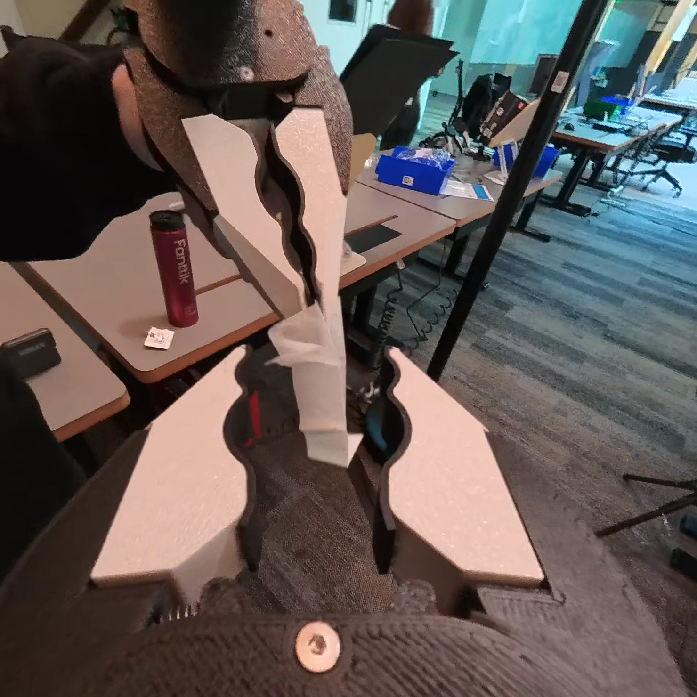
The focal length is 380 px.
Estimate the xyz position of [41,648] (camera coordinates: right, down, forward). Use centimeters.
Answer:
(-4.3, 4.2, 4.5)

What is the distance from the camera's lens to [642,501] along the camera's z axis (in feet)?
4.93

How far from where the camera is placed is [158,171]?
0.841ft

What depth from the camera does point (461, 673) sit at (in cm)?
4.5

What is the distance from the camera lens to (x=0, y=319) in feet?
2.39

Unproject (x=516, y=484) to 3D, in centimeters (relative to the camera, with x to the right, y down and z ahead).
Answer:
(3.4, 2.8, 7.8)

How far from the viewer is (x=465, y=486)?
7.7 cm

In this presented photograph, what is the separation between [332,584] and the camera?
3.524 ft

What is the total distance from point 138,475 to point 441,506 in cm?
6.2

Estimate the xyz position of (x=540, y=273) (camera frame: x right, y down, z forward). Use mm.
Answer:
(1402, -526, 3002)

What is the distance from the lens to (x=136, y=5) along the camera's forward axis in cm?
15.4

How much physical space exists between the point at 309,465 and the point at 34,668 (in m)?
1.40

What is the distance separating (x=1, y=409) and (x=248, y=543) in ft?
0.76

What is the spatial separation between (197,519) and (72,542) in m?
0.02

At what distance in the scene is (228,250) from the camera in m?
0.16

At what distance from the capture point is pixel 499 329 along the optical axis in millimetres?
2312

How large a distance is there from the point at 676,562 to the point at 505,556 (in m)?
1.77
